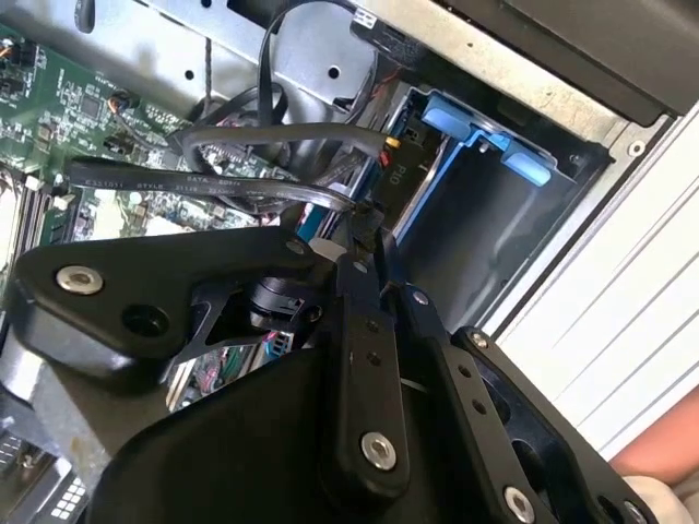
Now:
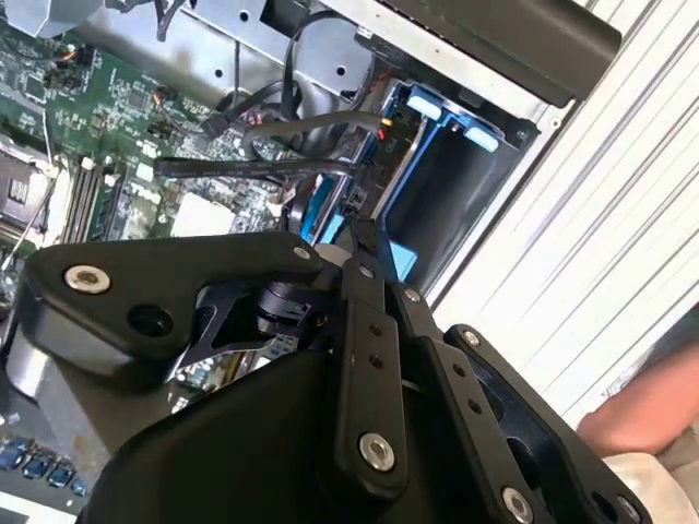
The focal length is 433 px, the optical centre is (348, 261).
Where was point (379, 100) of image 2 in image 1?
[383, 112]
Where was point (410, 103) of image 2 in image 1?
[426, 117]
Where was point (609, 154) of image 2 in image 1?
[657, 170]
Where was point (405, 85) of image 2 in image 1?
[420, 93]
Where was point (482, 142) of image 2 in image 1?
[527, 172]
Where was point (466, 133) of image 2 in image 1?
[506, 160]
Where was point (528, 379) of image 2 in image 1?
hidden
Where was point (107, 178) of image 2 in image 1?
[57, 200]
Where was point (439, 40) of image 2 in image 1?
[472, 28]
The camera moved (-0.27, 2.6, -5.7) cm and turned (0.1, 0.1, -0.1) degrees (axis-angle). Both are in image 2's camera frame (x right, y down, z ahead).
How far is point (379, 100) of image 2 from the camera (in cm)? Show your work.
Match in image 1: (383, 112)
Lens distortion: small
Without the rotation = (383, 112) rotated by (-0.1, -0.1, 0.1) degrees = (382, 113)
Disparity in y = 113 − 100 = 13 px
Pixels from centre = 113 − 261 = -148 px
Depth = (focal length × move down − pixels from centre × move ahead) / disparity = (433 × 2.6 − (-148) × (-5.7)) / 13 = (1125.8 − 843.6) / 13 = 282.2 / 13 = 21.7 cm
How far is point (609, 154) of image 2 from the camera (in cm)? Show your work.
Match in image 1: (657, 170)
Lens distortion: small
Without the rotation = (657, 170) rotated by (-0.1, -0.1, 0.1) degrees = (656, 171)
Disparity in x = 656 − 609 = 47 px
Pixels from centre = 656 − 348 = 308 px
Depth = (focal length × move right − pixels from centre × move ahead) / disparity = (433 × (-0.27) − 308 × (-5.7)) / 47 = (-116.91 − (-1755.6)) / 47 = 1638.69 / 47 = 34.9 cm
